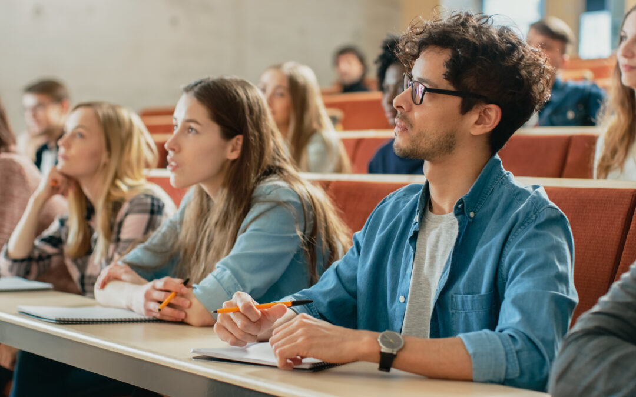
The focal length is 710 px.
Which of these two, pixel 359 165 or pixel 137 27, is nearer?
pixel 359 165

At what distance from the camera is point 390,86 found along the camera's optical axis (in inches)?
111

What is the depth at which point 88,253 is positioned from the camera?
2.32 meters

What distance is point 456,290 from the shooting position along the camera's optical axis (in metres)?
1.21

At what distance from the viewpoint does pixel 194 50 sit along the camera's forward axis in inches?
272

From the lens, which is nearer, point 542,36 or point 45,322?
point 45,322

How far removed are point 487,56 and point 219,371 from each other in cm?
70

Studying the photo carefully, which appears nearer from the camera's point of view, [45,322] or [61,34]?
[45,322]

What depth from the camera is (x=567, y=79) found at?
437 centimetres

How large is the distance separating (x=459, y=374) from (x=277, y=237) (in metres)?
0.73

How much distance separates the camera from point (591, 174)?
2.50 metres

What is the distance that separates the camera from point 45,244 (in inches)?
94.1

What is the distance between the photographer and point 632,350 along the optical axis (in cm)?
85

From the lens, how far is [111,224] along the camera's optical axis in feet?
7.36

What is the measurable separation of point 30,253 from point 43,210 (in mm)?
313

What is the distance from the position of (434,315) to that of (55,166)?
62.7 inches

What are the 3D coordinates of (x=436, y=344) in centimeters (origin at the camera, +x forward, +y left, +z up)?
(104, -17, -21)

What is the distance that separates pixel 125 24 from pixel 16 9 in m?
0.97

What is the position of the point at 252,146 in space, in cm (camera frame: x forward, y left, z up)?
(183, 17, 13)

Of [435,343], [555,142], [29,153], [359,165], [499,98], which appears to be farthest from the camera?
[29,153]

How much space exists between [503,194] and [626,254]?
338mm

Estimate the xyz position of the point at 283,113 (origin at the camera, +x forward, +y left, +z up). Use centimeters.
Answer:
(332, 16, 39)

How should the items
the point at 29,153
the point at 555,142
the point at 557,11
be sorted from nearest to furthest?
the point at 555,142, the point at 29,153, the point at 557,11
